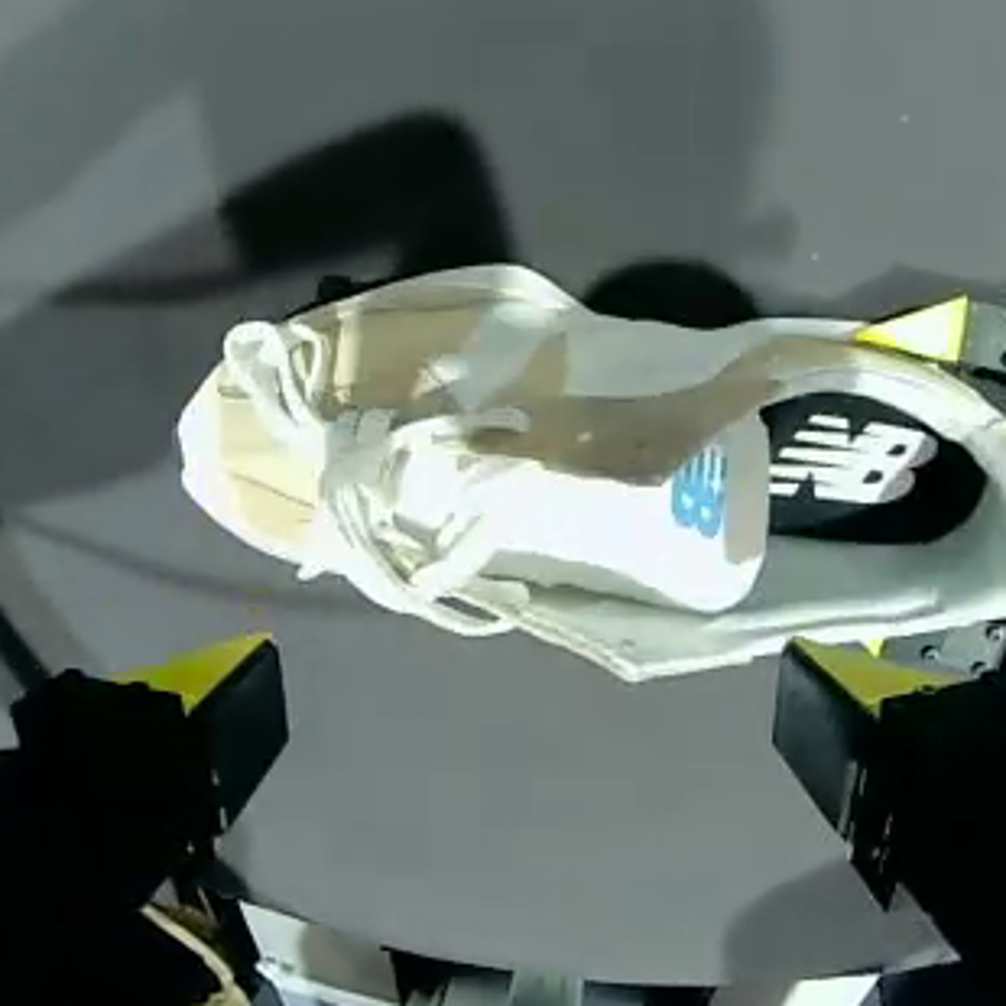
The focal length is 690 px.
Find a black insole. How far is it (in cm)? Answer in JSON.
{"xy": [861, 472], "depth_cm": 20.9}
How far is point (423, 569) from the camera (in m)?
0.174
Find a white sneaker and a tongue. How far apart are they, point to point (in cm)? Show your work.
White sneaker: pixel (501, 455), depth ≈ 16.4 cm
Tongue: pixel (673, 543), depth ≈ 16.2 cm
Offset in the image plane ≈ 4.6 cm
Depth offset = 16.4 - 16.2 = 0.2 cm
Total distance = √(offset in the image plane² + depth offset²) = √(4.6² + 0.2²) = 4.6 cm
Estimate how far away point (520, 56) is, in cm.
23.7
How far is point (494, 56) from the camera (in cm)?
23.8
